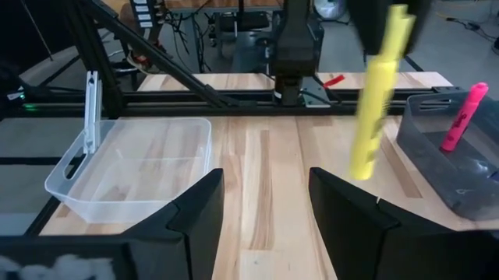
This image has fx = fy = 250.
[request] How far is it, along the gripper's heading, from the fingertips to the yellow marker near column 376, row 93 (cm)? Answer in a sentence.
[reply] Only counting the approach direction, the yellow marker near column 376, row 93 is forward of the fingertip plane by 6.2 cm.
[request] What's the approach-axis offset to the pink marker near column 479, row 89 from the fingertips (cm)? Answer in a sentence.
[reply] For the fingertips to be even with the pink marker near column 479, row 89, the arm must advance 27.3 cm.
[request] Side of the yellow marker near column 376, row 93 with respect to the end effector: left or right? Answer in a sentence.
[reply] The side of the gripper that the yellow marker near column 376, row 93 is on is the right.
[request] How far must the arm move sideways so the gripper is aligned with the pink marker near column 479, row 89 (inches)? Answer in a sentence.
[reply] Compared with the fingertips, the pink marker near column 479, row 89 sits off to the side by 12.8 in to the right.
